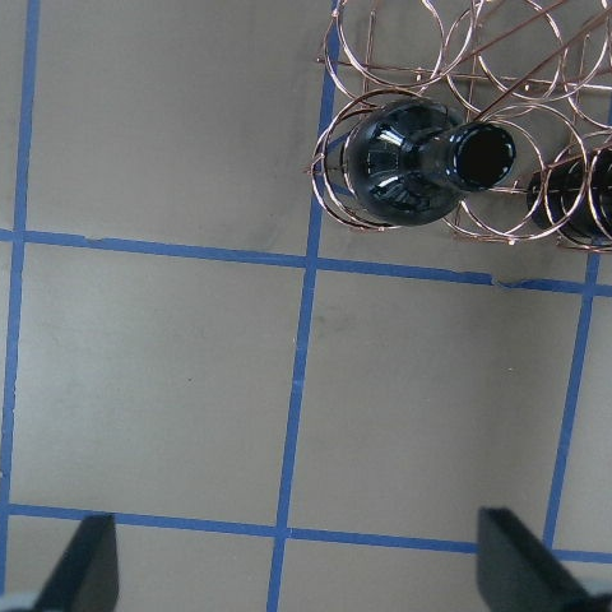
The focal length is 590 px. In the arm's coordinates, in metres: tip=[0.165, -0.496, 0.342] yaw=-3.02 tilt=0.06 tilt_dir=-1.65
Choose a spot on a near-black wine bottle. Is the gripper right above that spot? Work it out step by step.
Near-black wine bottle: pixel (408, 162)
Where the gripper would land: (259, 353)
Offset right in the picture ≈ 0.071 m
Offset up in the picture ≈ 0.120 m
Picture right, in the arm's axes = (cos(yaw), sin(yaw)) = (cos(-3.02), sin(-3.02)) = (-0.993, -0.121)
Picture up, in the arm's axes = (-sin(yaw), cos(yaw)) = (0.121, -0.993)
Move = offset right × picture right + offset up × picture up = 0.071 × (-0.993, -0.121) + 0.120 × (0.121, -0.993) = (-0.056, -0.128) m
Goal = tip + move = (0.165, -0.496) + (-0.056, -0.128) = (0.109, -0.624) m
Distance to move = √((-0.056)² + (-0.128)²) = 0.140 m
Lined up (within 0.02 m)? 0.140 ≥ 0.02, so no
